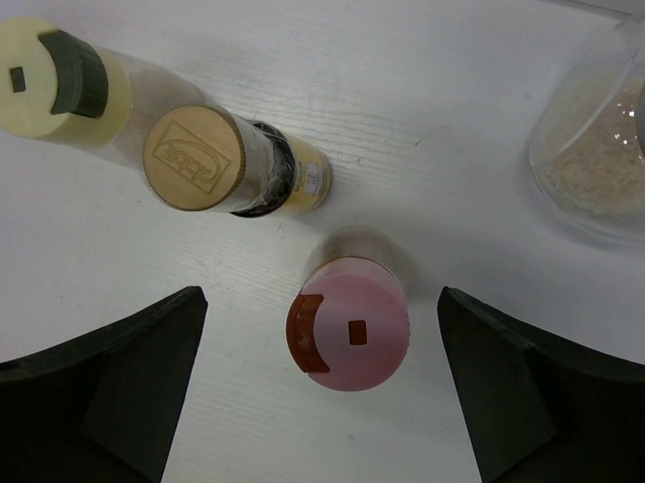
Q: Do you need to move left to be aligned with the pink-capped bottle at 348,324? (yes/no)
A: No.
